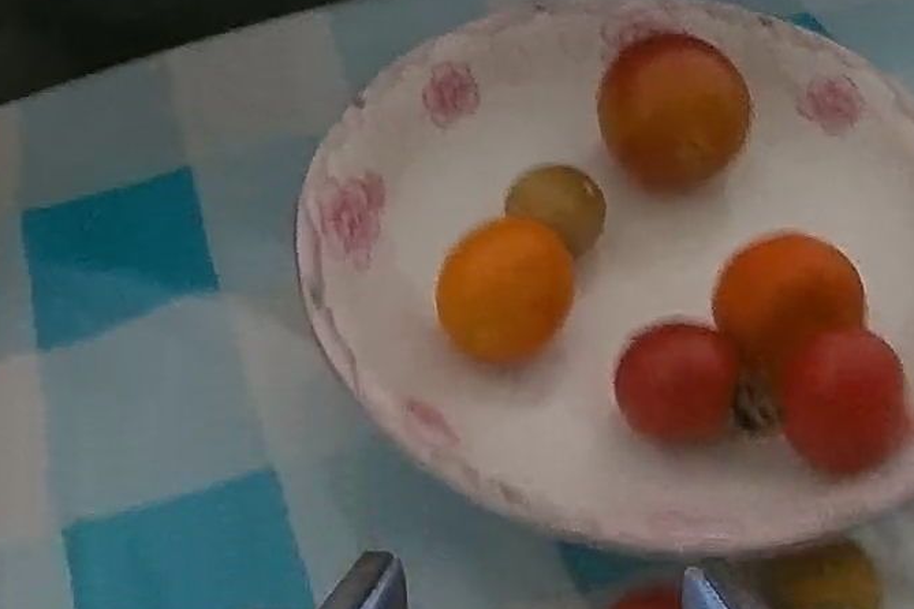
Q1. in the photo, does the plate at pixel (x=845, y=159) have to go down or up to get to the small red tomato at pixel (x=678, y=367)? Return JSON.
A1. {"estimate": "down"}

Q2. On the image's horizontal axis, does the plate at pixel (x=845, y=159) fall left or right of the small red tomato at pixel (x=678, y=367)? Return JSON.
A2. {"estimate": "right"}

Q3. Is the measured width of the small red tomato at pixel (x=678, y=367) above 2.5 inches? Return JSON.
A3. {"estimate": false}

